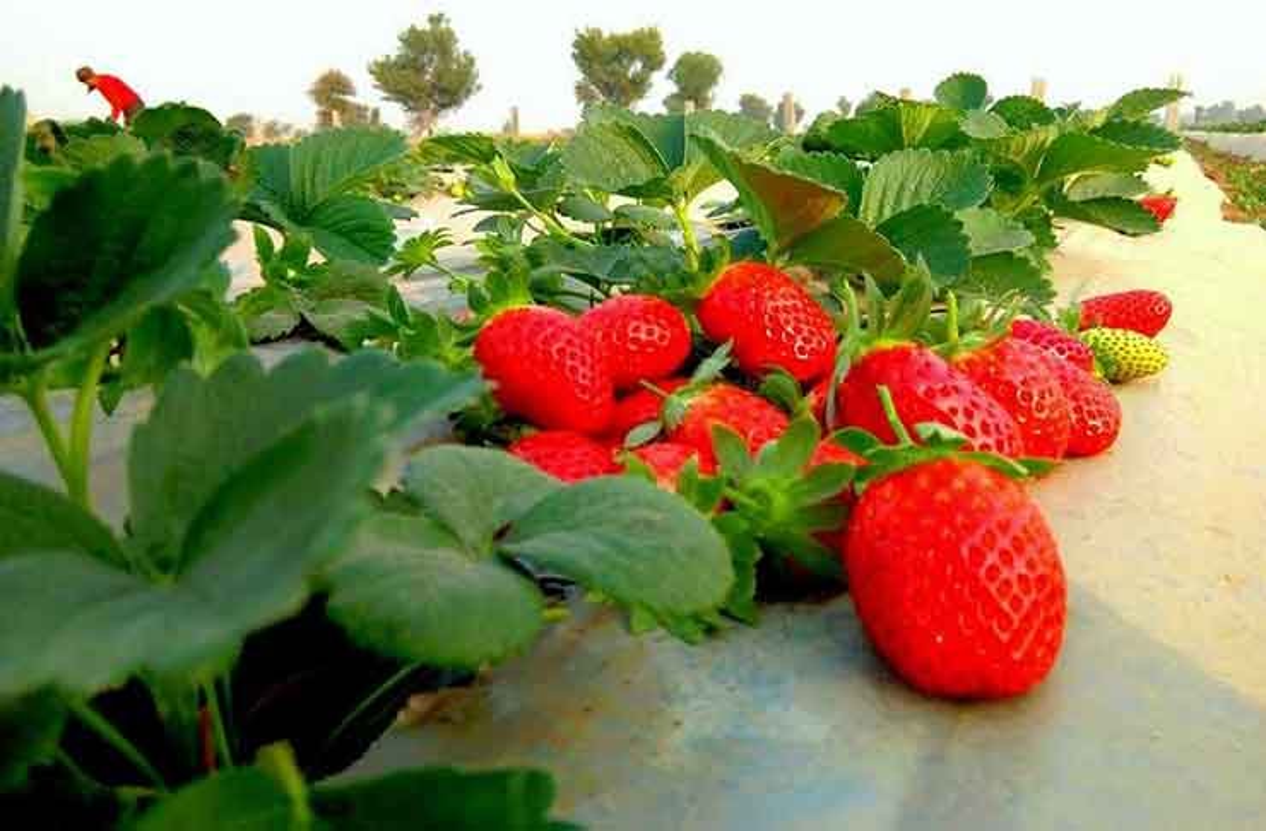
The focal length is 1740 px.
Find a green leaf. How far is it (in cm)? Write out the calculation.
Location: (255, 421)
Endpoints: (129, 476), (467, 373)
Size in the image = √((467 - 129)² + (476 - 373)²) = 353 px
True size ≈ 6.5 cm
Depth = focal length · true size / size in the image = 1740 · 6.5 / 353 = 32.0 cm
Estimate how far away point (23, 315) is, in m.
0.338
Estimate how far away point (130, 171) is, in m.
0.330
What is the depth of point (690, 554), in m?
0.338
